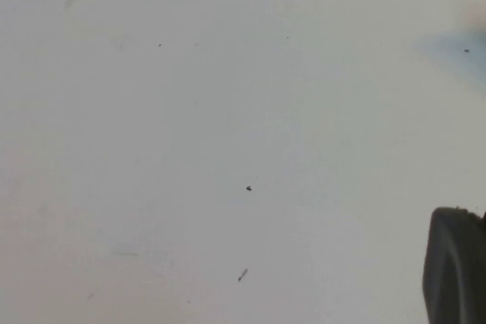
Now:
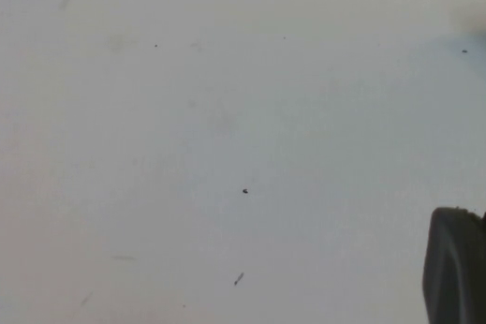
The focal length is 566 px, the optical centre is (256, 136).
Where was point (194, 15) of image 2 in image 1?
[197, 14]
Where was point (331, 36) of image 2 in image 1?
[333, 36]
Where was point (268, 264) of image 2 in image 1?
[272, 261]
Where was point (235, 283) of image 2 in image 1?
[239, 279]
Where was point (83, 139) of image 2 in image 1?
[87, 136]
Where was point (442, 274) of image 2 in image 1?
on the gripper
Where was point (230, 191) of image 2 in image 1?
[234, 188]
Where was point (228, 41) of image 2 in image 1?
[230, 40]
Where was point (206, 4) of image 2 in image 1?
[209, 3]
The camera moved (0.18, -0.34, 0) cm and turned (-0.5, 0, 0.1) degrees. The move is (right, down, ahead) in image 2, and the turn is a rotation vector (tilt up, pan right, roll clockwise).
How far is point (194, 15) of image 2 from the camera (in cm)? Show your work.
In image 1: (197, 14)
Lens distortion: small
With the camera's turn undone = (197, 14) rotated by (0.5, 0, -0.1) degrees = (197, 9)
Disparity in y = 9 − 15 = -6 px, too small to triangulate
Depth by eye ≈ 36.4 cm
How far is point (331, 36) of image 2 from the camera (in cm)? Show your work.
In image 1: (333, 36)
Lens distortion: small
With the camera's turn undone = (333, 36) rotated by (0.5, 0, -0.1) degrees = (333, 31)
Disparity in y = 31 − 36 = -5 px, too small to triangulate
Depth by eye ≈ 33.8 cm
